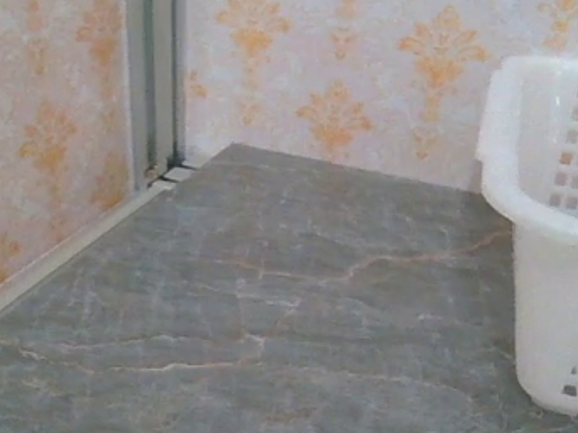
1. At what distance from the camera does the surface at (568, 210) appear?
453 mm or so.
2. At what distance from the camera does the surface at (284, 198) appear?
468 mm or so.
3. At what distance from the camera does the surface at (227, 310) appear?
342 mm or so.
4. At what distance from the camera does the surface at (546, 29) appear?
450 mm or so.
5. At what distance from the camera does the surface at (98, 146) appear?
510 mm or so.
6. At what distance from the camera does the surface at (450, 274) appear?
391 mm or so.
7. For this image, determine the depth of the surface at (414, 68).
The camera is 489 mm from the surface at (414, 68).
